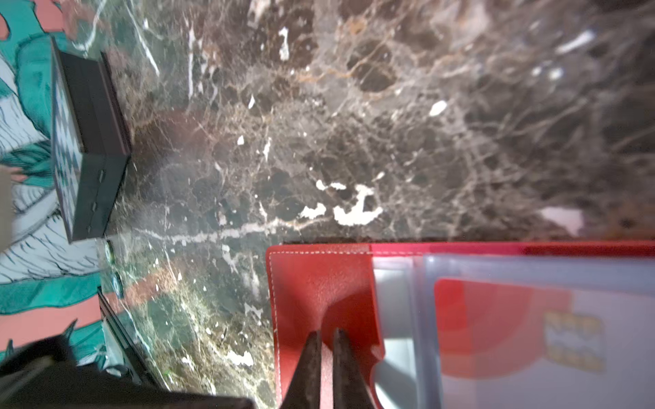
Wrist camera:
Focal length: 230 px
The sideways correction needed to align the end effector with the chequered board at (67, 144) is 289 millimetres left.
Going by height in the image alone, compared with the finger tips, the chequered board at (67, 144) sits higher.
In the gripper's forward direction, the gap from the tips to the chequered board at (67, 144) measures 206 millimetres.
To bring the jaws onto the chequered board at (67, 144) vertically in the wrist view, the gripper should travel 35 millimetres up.
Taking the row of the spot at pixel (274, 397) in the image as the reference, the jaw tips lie above it.
